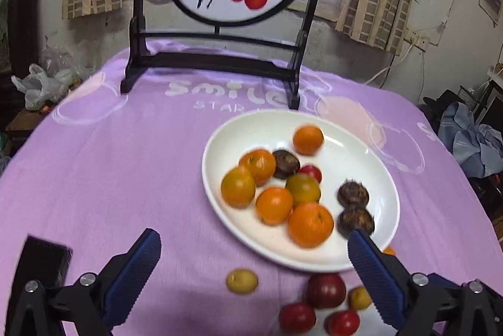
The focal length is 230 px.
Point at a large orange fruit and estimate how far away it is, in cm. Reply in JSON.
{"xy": [310, 222], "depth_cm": 20.6}
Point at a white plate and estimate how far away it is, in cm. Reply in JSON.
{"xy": [343, 158], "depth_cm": 34.1}
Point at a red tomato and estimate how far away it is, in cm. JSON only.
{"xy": [341, 324], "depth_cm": 15.8}
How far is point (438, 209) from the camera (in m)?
0.300
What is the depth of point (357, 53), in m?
0.977
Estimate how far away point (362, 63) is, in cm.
101.0
